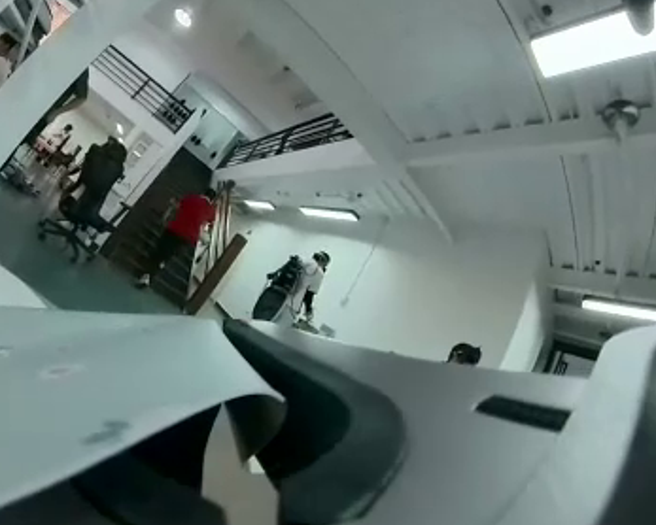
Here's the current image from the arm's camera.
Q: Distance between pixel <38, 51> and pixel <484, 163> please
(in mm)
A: Just about 3210 millimetres.
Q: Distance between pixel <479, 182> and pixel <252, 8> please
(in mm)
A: Just about 2390 millimetres.
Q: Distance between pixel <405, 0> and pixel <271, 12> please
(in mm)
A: Just about 917 millimetres.
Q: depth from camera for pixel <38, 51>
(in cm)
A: Somewhere near 67.1 centimetres.
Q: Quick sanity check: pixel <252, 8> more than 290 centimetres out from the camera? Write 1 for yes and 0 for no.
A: 0
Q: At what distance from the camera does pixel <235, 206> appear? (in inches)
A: Close to 176.3 inches.
